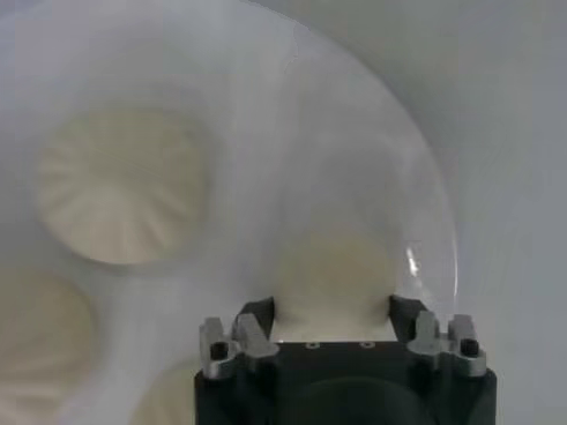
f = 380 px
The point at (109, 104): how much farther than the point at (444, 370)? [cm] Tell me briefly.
That's about 5.3 cm.
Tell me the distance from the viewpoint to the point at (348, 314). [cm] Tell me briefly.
I'd estimate 22.5 cm.
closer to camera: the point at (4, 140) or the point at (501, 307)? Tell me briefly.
It looks like the point at (4, 140) is nearer.
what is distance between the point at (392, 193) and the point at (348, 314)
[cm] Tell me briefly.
My estimate is 7.8 cm.
